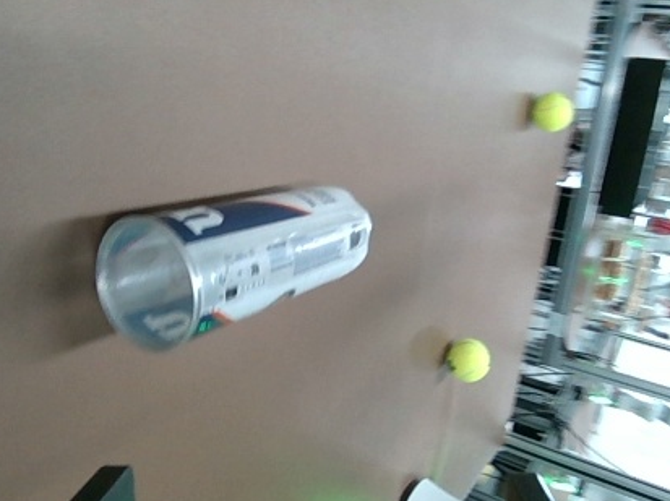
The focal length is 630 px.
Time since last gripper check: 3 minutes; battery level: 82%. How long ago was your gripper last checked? 3 minutes ago.
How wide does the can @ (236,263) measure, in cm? About 7.5 cm.
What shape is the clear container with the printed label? It is a cylinder.
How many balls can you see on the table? Two balls.
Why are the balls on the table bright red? The balls aren't red; they are yellow-green.
